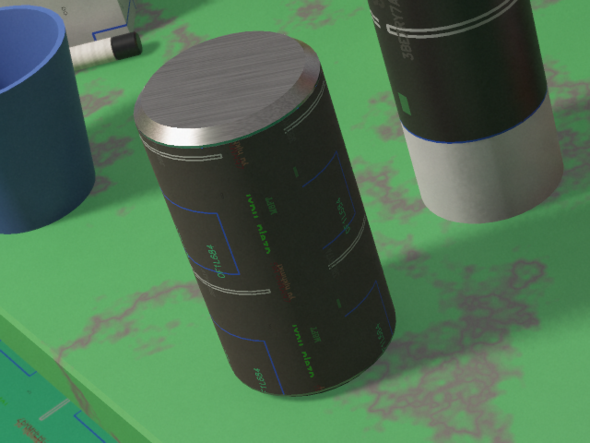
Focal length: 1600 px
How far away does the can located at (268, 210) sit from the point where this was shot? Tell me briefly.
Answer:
Somewhere near 53.4 cm.
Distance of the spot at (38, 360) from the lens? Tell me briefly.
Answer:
Maybe 67.4 cm.
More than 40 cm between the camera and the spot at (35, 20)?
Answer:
Yes
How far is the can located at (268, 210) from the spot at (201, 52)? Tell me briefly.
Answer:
Close to 6.5 cm.
